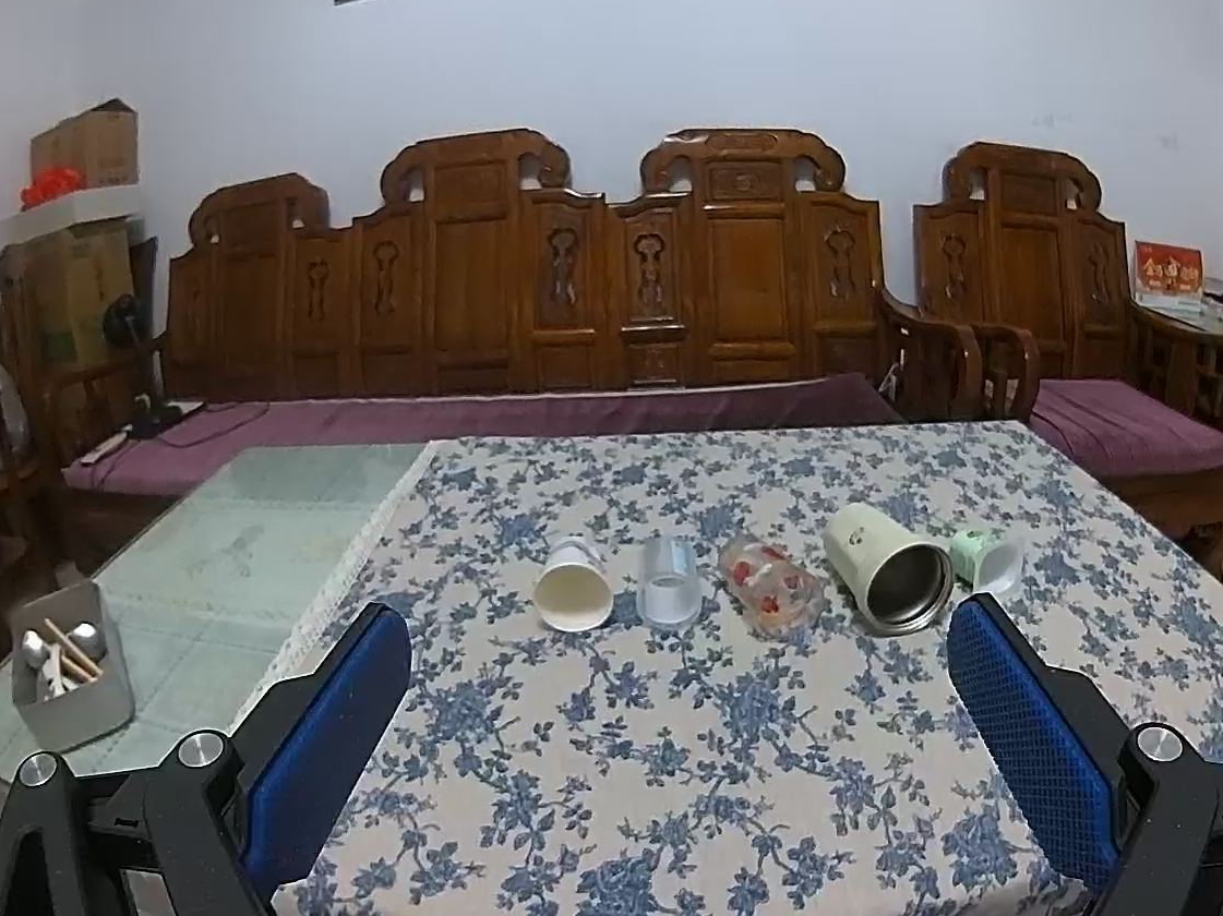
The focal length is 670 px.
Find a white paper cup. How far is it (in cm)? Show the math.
Location: (574, 598)
Edge pixels: (533, 600), (605, 572)
Apparent size = sqrt((605 - 533)^2 + (600 - 572)^2) = 77 px
Physical size ≈ 7.0 cm
Distance = focal length * physical size / apparent size = 670 * 7.0 / 77 = 60.9 cm
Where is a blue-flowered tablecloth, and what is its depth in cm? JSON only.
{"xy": [683, 767], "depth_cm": 42.9}
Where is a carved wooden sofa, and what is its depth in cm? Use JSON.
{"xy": [530, 298], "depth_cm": 165.9}
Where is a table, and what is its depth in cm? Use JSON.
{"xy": [268, 538], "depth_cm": 73.4}
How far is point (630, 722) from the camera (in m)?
0.477
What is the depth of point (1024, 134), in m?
1.603
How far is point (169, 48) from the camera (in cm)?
145.2
